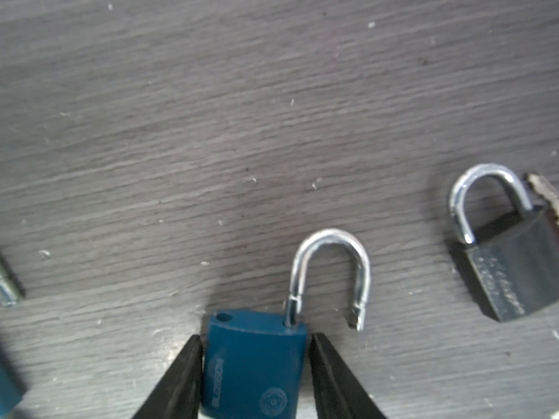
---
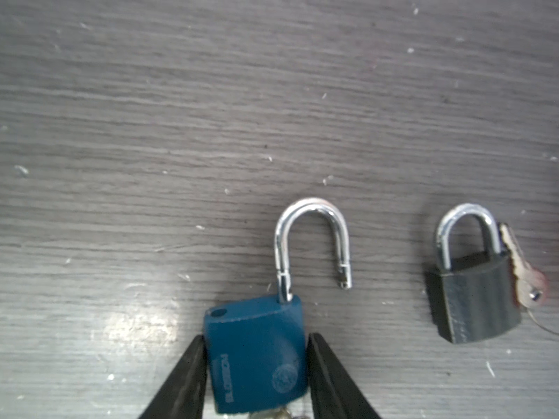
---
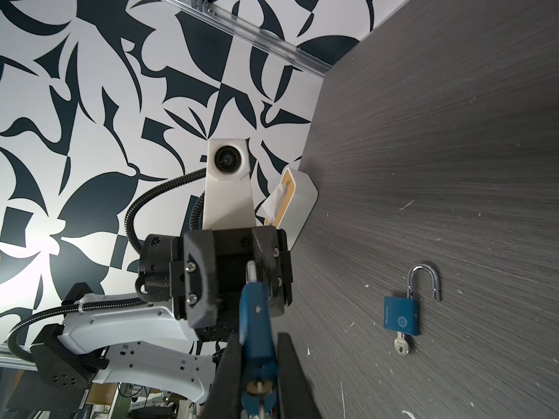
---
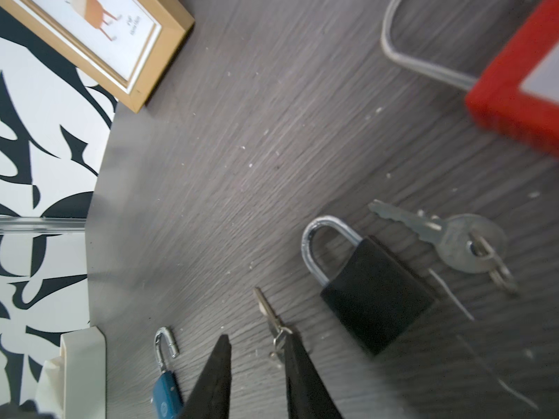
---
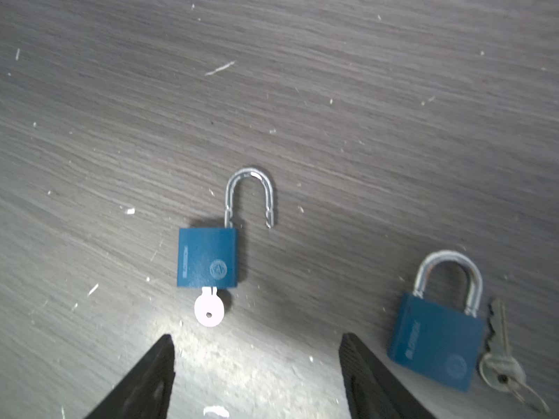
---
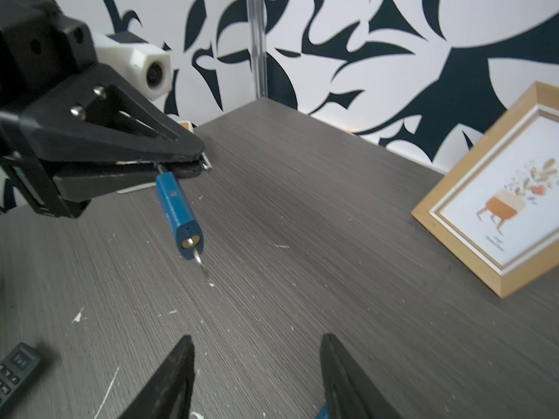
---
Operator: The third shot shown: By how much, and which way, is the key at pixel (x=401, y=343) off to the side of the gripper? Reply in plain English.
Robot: The sideways correction needed to align the end effector with the key at pixel (x=401, y=343) is 15.7 cm right.
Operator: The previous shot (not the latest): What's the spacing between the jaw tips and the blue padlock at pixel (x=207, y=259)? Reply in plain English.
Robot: The blue padlock at pixel (x=207, y=259) sits 6.1 cm from the gripper's fingertips.
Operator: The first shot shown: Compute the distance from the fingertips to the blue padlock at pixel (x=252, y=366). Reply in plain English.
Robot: Measured at the fingertips, my distance to the blue padlock at pixel (x=252, y=366) is 1.2 cm.
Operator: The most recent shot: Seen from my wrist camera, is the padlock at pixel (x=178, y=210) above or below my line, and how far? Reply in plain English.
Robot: For the arm to point straight at the padlock at pixel (x=178, y=210), its up/down shift in the gripper's own frame is 3.6 cm up.
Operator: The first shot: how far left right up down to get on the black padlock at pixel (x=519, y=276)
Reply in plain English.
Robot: The lateral and vertical move bringing the gripper in line with the black padlock at pixel (x=519, y=276) is 9.1 cm right and 3.3 cm up.
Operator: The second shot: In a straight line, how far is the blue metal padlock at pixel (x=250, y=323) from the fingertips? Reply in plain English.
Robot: The Euclidean distance from the gripper fingertips to the blue metal padlock at pixel (x=250, y=323) is 1.7 cm.
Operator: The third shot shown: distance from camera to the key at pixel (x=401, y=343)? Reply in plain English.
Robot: The key at pixel (x=401, y=343) lies at roughly 25.4 cm from the camera.
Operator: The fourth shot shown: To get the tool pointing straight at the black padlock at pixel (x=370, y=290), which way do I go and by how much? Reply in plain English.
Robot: The lateral and vertical move bringing the gripper in line with the black padlock at pixel (x=370, y=290) is 4.0 cm right and 2.8 cm up.
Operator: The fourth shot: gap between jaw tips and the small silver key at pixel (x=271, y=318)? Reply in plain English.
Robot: The small silver key at pixel (x=271, y=318) sits 3.7 cm from the gripper's fingertips.
